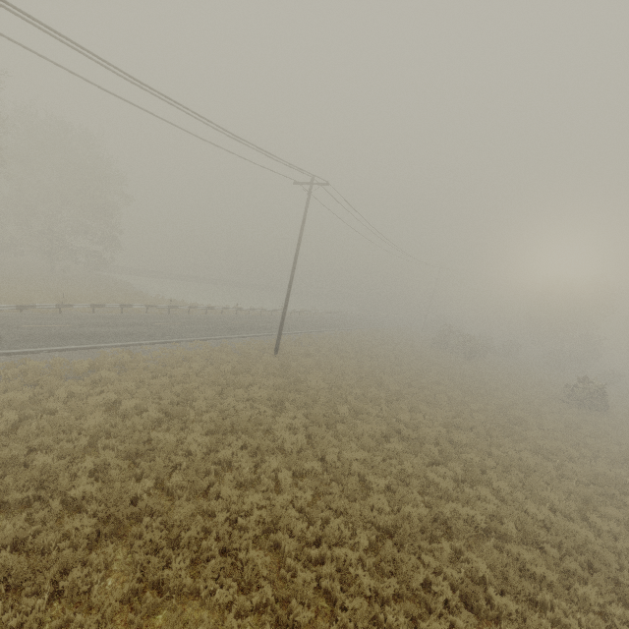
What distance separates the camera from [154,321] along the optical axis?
23688mm

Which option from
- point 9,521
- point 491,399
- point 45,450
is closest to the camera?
point 9,521

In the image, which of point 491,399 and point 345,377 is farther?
point 491,399

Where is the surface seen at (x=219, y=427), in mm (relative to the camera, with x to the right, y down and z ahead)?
(-3409, 4045, 11305)

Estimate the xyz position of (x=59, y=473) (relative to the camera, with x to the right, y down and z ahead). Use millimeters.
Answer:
(-6209, 3864, 7656)

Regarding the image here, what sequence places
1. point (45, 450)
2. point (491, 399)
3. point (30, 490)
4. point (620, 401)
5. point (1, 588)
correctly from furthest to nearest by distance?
point (620, 401) → point (491, 399) → point (45, 450) → point (30, 490) → point (1, 588)

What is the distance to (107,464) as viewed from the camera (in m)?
8.52

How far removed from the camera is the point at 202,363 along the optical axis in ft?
56.5

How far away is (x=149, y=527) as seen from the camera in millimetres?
6676

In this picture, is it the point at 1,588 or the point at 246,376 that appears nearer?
the point at 1,588

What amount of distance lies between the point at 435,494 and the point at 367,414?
558cm

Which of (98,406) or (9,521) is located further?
(98,406)

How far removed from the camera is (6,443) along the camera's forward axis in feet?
28.9

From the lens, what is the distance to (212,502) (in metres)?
7.91

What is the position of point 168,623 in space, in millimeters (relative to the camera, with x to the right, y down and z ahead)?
(-2427, 5141, 5230)

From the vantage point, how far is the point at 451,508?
9.33 meters

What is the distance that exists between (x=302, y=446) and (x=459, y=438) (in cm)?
757

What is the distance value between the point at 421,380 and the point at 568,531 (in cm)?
1404

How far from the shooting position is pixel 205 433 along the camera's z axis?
11.1 m

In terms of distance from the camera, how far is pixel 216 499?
834cm
